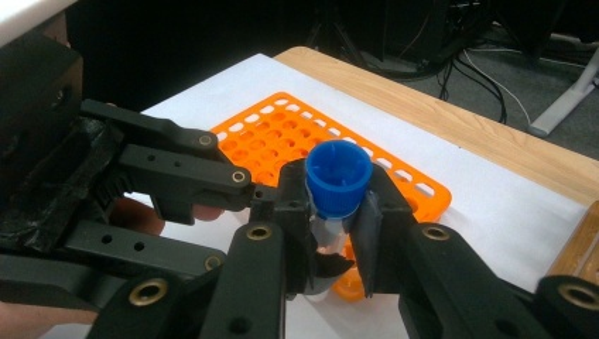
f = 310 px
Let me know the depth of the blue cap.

Close to 74 mm.

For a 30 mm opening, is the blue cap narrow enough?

Yes

